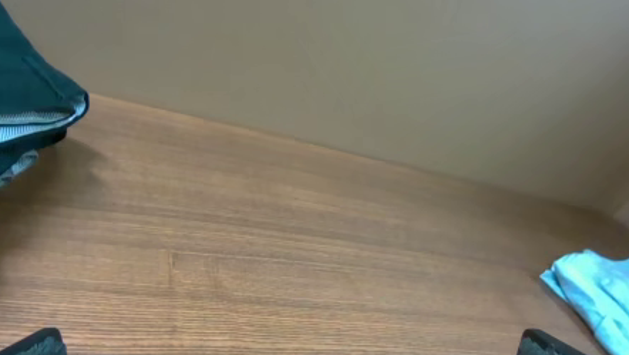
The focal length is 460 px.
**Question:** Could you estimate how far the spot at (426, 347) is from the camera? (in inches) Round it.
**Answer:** 16 in

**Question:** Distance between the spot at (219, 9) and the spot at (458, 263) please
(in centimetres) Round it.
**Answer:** 41 cm

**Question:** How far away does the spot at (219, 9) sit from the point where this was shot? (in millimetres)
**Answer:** 541 mm

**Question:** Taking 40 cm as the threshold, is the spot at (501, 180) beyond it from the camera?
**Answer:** Yep

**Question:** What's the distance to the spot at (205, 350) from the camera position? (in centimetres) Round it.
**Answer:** 30 cm

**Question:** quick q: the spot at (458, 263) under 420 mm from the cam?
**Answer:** Nope

